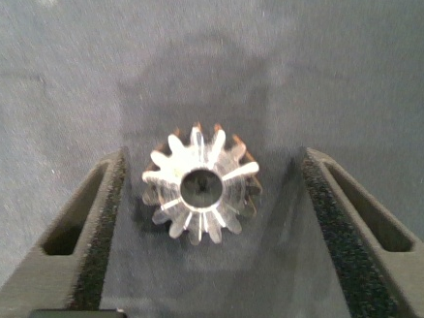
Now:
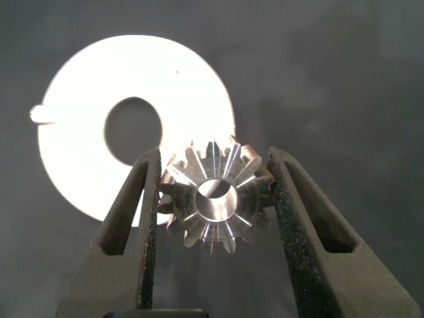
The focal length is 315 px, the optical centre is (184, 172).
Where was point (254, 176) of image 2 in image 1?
moved
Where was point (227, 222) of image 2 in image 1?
moved
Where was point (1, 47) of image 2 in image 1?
out of view
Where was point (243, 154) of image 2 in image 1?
moved
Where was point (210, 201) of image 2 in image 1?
moved
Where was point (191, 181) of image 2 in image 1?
moved
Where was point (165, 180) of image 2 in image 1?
on the gripper
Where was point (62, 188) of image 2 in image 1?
out of view
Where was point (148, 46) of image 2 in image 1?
out of view
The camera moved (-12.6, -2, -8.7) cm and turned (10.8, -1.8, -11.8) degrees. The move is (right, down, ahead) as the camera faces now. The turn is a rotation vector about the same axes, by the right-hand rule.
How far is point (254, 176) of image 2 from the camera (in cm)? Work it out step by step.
Match in image 1: it moved, so can't triangulate
Depth by eye ≈ 10.8 cm
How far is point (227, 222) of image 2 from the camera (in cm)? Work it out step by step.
Match in image 1: it moved, so can't triangulate
Depth by eye ≈ 11.2 cm
